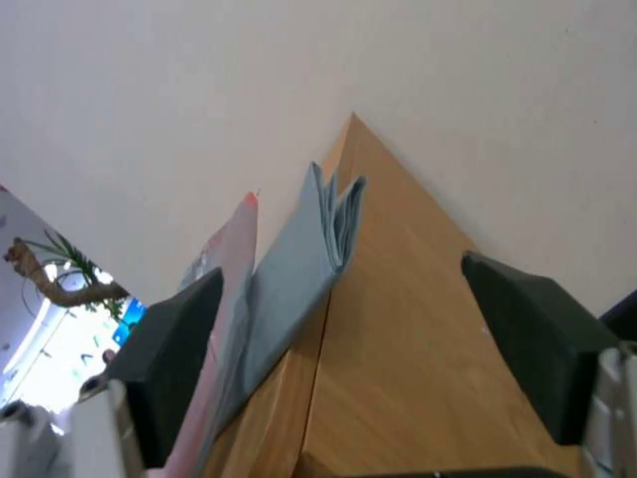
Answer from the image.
Prompt: Give me the depth of the point at (579, 140). I need it in centimetres.
Response: 38.7

Prompt: What's the camera's distance to the point at (452, 99)? I need it in centimetres.
Response: 38.8

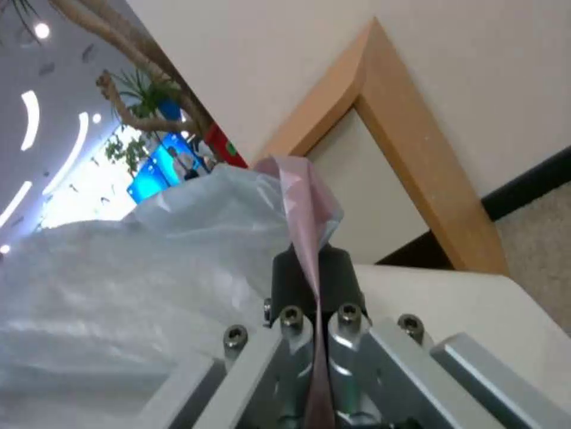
Prompt: Give me the depth of the point at (292, 59). I need it in centimetres.
Response: 66.8

Prompt: What's the camera's distance to the point at (490, 102)? I need it in centimetres.
Response: 59.8

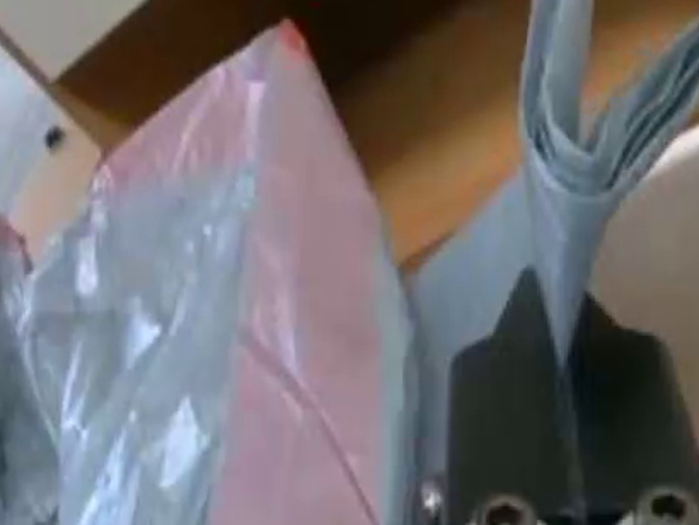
Prompt: Give me the depth of the point at (486, 91). I need it in centimetres.
Response: 61.7

Prompt: What's the camera's distance to the point at (682, 174)? I need it in centimetres.
Response: 22.7

